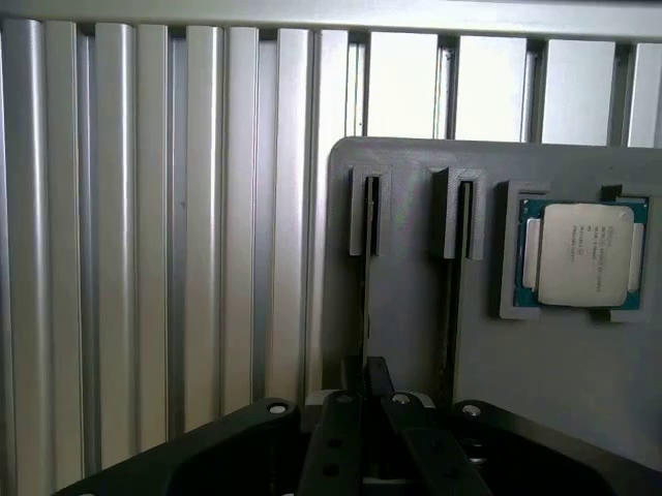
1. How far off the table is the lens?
7.3 inches.
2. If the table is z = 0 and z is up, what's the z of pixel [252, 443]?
3.7 inches.
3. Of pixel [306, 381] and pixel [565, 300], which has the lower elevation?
Pixel [306, 381].
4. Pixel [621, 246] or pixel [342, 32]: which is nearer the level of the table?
Pixel [342, 32].
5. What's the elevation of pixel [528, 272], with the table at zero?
0.8 inches.
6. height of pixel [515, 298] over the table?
0.7 inches.
